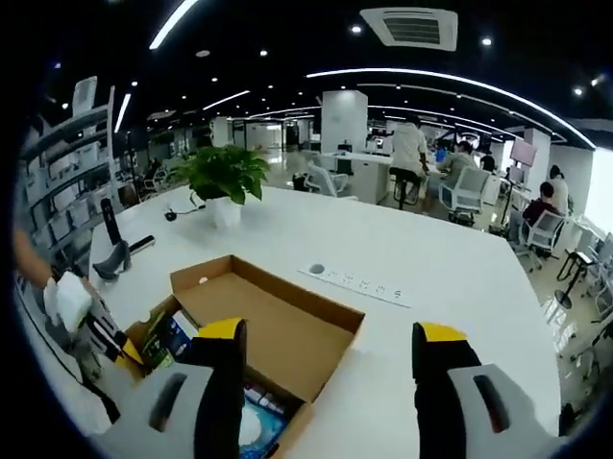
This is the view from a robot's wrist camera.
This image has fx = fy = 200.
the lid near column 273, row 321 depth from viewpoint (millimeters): 289
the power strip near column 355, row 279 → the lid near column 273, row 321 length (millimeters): 254
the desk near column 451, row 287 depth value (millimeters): 410
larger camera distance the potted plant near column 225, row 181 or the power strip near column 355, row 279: potted plant
